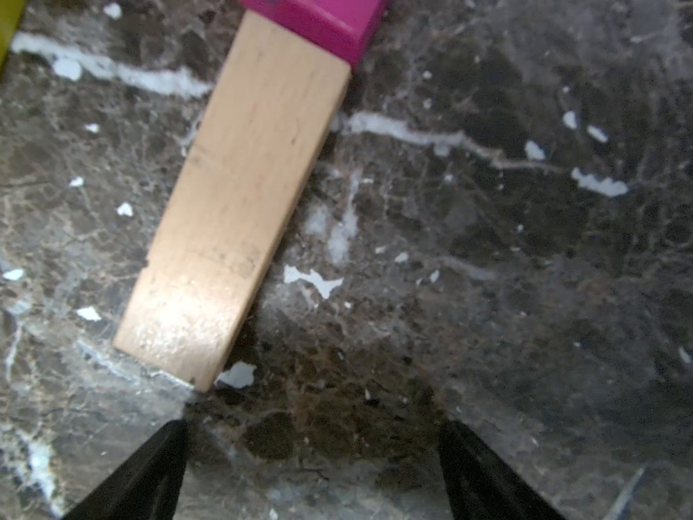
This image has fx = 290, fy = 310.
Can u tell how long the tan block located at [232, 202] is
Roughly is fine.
9 centimetres end to end.
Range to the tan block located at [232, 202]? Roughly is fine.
Approximately 8 centimetres.
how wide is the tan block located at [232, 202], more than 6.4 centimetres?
no
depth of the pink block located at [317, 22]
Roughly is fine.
About 7 centimetres.
